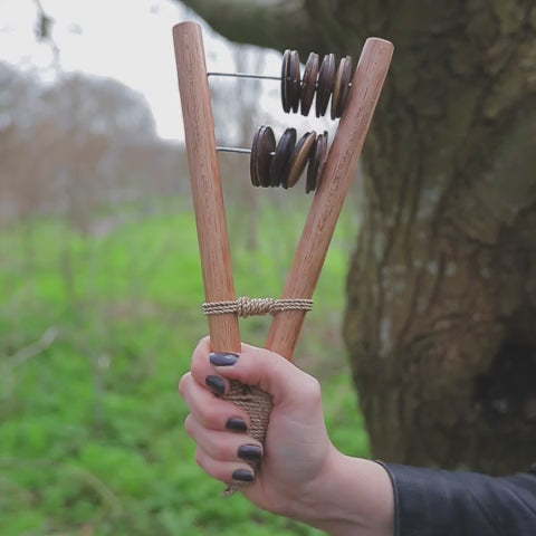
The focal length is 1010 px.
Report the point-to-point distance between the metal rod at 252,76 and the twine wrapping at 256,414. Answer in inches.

About 8.3 inches.

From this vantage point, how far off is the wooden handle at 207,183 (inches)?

About 23.8 inches.

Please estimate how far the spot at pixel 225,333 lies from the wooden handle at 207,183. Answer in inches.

About 3.6 inches.

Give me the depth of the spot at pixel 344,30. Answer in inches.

About 33.0 inches.

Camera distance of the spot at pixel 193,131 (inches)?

About 23.9 inches.

